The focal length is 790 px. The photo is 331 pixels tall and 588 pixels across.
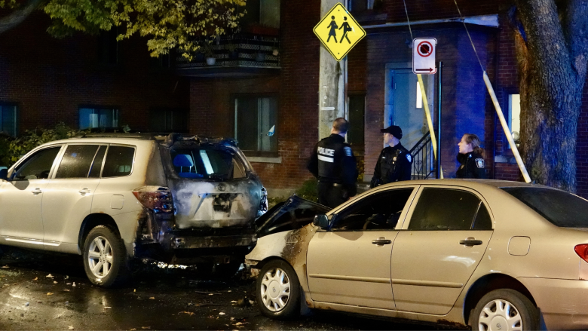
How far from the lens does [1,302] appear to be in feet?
27.5

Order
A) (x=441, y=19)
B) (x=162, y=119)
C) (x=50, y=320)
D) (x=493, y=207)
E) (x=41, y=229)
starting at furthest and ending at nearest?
(x=162, y=119) > (x=441, y=19) > (x=41, y=229) > (x=50, y=320) > (x=493, y=207)

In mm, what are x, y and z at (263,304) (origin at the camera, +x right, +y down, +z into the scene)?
(-298, 1355, 7754)

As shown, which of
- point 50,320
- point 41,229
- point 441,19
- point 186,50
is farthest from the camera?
point 186,50

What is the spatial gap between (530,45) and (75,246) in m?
6.30

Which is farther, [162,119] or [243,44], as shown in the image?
[162,119]

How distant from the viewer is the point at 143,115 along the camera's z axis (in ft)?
87.1

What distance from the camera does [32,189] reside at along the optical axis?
10062mm

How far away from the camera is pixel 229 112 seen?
20.1 meters

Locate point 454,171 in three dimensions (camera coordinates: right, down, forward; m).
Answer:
(2.96, 0.11, 14.66)

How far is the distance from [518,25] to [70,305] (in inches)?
272

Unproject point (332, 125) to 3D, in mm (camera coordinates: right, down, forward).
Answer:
(505, -520, 10320)

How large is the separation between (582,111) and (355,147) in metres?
5.18

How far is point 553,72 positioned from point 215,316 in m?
5.55

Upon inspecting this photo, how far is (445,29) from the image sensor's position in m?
14.7

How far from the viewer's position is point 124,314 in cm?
786

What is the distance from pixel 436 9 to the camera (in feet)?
51.0

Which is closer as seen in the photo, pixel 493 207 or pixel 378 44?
pixel 493 207

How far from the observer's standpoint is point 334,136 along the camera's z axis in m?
9.87

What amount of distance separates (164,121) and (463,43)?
47.9ft

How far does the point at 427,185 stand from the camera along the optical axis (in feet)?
22.5

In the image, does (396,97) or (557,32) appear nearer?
(557,32)

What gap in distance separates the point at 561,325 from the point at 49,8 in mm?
13609
